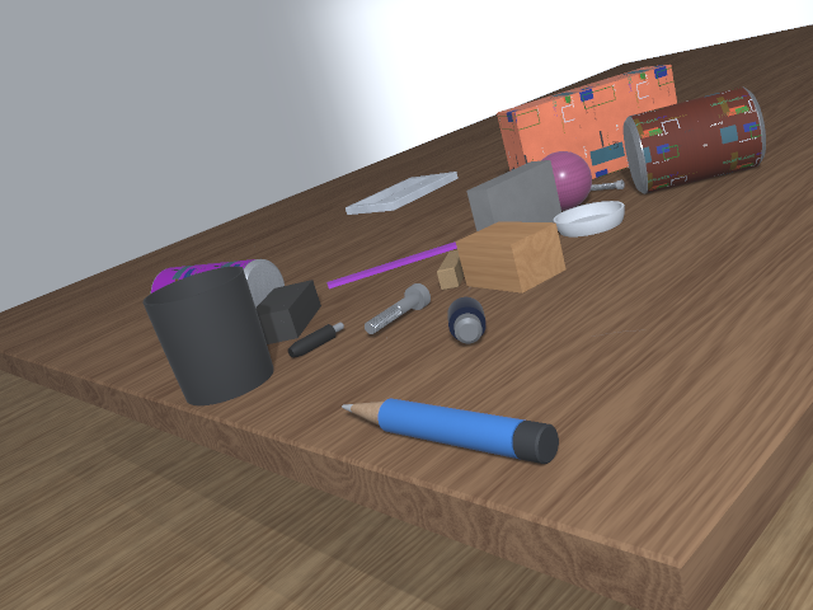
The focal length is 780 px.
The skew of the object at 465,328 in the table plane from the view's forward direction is 6 degrees.
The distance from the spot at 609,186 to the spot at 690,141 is 11.0 cm.
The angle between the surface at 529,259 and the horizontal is 90 degrees.
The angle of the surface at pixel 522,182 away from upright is 1 degree.
